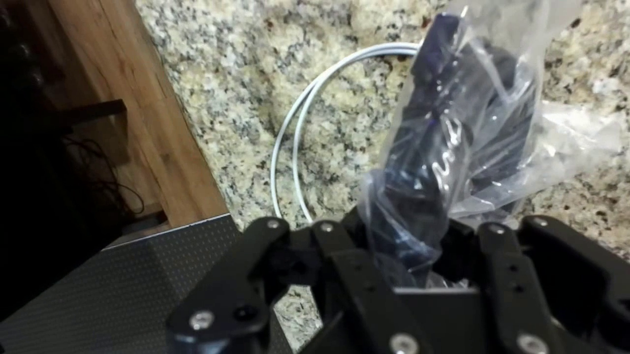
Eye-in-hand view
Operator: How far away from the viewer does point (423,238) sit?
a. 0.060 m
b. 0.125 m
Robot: b.
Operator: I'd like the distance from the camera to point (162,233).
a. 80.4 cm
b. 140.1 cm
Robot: b.
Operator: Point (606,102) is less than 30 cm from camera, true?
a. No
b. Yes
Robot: b.
